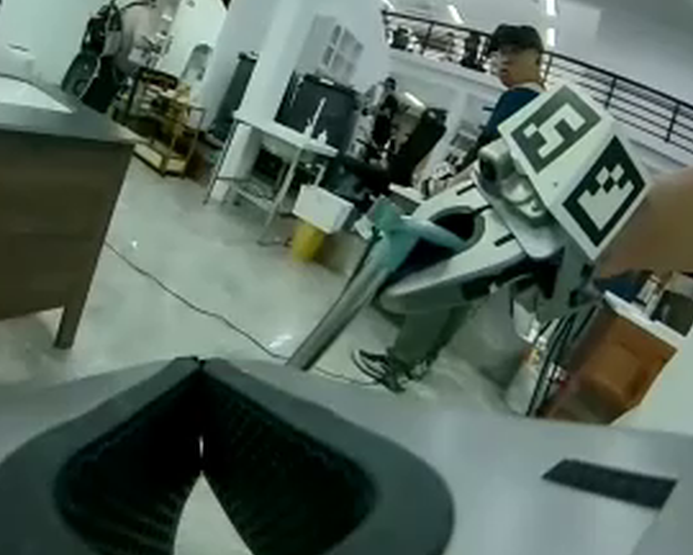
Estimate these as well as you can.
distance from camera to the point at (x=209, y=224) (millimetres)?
Around 2517 mm

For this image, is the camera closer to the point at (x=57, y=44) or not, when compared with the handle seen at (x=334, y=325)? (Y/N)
N

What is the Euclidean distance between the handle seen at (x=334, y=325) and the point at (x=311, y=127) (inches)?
Around 107.0 in

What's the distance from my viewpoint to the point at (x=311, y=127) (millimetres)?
Around 2769 mm

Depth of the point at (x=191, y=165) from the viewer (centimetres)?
Around 316.6 cm

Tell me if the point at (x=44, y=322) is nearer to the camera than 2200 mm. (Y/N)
Y

